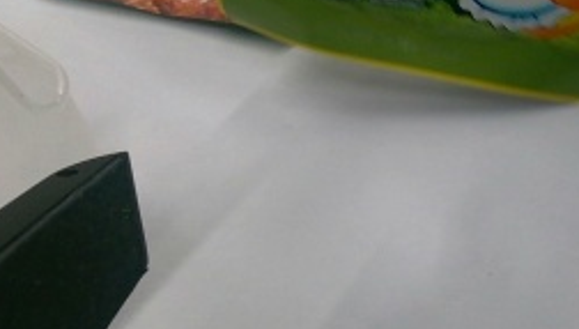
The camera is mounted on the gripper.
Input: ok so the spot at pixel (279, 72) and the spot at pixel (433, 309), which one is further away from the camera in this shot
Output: The spot at pixel (279, 72).
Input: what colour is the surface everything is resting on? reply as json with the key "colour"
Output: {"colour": "white"}
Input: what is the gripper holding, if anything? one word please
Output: nothing
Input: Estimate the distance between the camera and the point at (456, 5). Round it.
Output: 18 centimetres.
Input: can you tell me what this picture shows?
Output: a close-up of a white surface with part of a shiny green package with a yellow edge at the top, a black angular piece at the lower left and something clear and plastic-looking at the left edge.
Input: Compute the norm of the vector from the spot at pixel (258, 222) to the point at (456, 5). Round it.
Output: 11 centimetres.
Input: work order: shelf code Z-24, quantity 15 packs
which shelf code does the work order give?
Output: shelf code Z-24
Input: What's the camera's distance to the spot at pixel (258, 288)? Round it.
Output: 16 centimetres.
